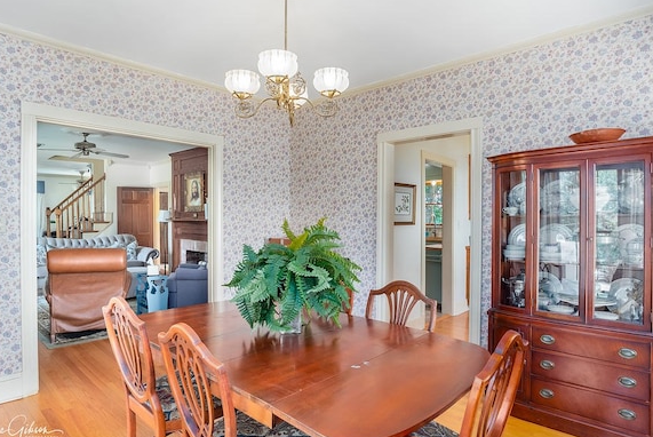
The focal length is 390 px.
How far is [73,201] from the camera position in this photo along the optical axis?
8.46 metres

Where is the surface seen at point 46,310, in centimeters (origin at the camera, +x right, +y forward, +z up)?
(-376, 512, -123)

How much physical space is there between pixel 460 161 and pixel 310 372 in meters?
4.80

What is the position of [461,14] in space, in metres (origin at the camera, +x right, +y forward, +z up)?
(0.87, 2.54, 1.32)

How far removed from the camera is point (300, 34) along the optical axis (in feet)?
9.21

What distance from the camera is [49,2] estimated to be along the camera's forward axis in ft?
7.81

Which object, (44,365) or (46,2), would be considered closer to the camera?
(46,2)

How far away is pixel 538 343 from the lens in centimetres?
256

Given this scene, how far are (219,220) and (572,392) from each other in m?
3.23

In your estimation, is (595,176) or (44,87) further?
(44,87)

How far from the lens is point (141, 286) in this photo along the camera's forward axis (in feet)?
16.9

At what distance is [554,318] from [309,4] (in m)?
2.49

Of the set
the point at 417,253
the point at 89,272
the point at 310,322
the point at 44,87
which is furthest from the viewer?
the point at 417,253

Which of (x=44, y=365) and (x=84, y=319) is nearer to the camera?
(x=44, y=365)

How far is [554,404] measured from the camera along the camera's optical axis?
2.49m

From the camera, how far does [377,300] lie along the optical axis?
12.9ft

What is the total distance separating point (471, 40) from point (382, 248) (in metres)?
1.95

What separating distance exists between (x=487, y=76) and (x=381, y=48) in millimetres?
877

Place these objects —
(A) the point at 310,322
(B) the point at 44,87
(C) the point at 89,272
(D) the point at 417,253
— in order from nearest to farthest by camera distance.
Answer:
1. (A) the point at 310,322
2. (B) the point at 44,87
3. (C) the point at 89,272
4. (D) the point at 417,253

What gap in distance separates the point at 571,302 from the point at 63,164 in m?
10.4

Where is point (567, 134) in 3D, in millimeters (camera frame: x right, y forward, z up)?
(1677, 2760, 586)

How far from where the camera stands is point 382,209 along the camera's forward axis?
12.7ft

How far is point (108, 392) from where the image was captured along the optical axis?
289 centimetres
